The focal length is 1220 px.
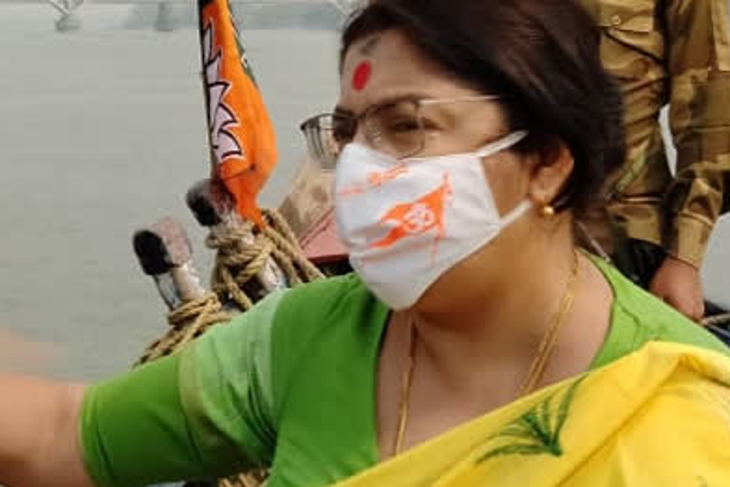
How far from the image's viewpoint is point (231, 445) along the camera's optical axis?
121 cm

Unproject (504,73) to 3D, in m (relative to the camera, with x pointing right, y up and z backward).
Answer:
(0.12, 0.14, -1.05)

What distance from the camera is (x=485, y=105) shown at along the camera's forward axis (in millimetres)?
1061

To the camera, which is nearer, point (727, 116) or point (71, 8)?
point (727, 116)

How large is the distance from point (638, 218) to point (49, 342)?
6110 millimetres

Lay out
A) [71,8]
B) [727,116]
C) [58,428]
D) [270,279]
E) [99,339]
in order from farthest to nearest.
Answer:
[71,8] → [99,339] → [270,279] → [727,116] → [58,428]

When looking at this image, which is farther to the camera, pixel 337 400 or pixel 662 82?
pixel 662 82

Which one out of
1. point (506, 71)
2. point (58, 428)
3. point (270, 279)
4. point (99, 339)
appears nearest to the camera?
point (506, 71)

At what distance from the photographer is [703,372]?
3.29ft

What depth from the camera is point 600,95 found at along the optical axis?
3.68 ft

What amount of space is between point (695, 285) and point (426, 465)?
1.58 metres

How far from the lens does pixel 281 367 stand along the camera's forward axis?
1186 millimetres

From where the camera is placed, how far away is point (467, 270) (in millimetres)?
1124

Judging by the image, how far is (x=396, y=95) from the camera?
1.08 m

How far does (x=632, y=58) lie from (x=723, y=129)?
22 centimetres

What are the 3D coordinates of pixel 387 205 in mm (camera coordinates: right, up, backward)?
(20, 35, -1108)

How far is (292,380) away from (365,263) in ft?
0.46

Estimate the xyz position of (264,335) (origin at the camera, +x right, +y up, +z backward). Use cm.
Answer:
(-10, -9, -121)

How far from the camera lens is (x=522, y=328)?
44.3 inches

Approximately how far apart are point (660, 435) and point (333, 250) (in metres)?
2.51

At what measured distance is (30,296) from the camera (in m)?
9.30

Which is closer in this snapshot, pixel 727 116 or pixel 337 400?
pixel 337 400

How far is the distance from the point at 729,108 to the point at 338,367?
153 centimetres
